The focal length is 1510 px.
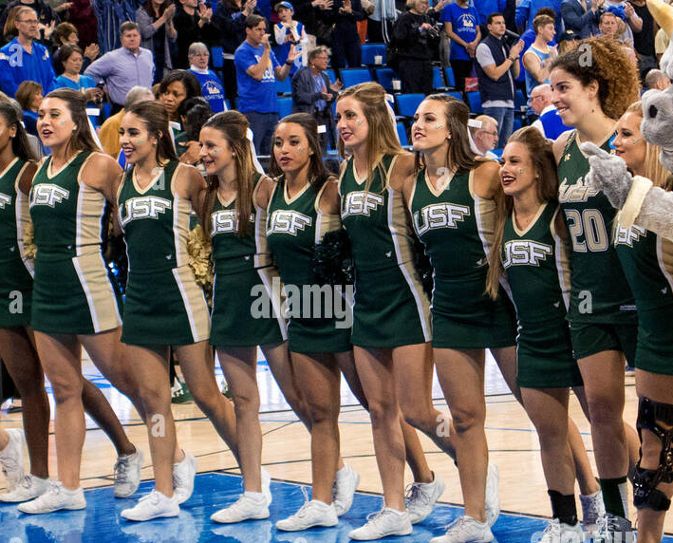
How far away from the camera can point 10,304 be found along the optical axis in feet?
25.0

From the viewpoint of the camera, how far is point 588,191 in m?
5.82

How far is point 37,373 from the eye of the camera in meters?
7.78

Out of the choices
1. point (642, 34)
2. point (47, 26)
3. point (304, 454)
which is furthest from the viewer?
point (642, 34)

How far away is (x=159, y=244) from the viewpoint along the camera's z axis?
289 inches

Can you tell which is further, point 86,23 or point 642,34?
point 642,34

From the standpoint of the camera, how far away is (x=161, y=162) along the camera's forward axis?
7.44 metres

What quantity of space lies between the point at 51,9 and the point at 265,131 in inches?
94.6

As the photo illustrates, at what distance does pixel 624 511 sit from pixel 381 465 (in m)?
1.21

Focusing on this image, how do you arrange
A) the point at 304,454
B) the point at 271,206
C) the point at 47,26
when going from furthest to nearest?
1. the point at 47,26
2. the point at 304,454
3. the point at 271,206

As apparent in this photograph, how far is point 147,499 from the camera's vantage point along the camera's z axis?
734cm

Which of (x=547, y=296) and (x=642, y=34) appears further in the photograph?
(x=642, y=34)

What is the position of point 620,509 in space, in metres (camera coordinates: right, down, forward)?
(1.14, 0.96, 6.09)

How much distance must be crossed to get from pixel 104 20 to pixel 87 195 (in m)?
7.81

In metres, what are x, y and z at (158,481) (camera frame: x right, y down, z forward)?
(-0.87, 1.03, 7.39)

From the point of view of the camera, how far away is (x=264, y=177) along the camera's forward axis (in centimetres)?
731

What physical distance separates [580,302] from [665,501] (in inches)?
32.7

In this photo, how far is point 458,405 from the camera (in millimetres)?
6403

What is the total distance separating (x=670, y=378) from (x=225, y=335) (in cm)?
233

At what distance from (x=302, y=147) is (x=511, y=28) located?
12.2 meters

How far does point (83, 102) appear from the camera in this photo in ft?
24.9

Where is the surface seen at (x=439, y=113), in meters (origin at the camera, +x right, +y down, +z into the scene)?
(0.43, -0.67, 6.46)

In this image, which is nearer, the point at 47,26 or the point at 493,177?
the point at 493,177
